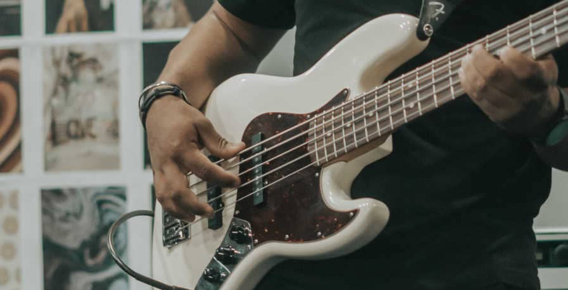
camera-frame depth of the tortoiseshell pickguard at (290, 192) 145.9 cm.
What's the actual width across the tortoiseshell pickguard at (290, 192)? 18.5 cm.
